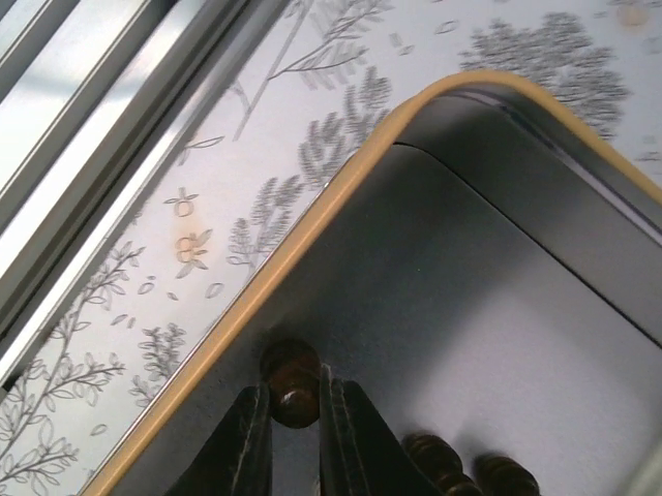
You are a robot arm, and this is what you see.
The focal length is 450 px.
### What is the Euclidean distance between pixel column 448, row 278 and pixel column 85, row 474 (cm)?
13.9 centimeters

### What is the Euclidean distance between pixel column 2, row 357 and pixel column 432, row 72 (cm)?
18.3 centimeters

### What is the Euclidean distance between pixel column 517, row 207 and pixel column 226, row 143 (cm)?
10.3 centimeters

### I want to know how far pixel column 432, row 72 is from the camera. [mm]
165 millimeters

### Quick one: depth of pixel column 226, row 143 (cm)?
15.6 centimeters

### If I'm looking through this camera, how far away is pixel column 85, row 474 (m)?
0.140 meters

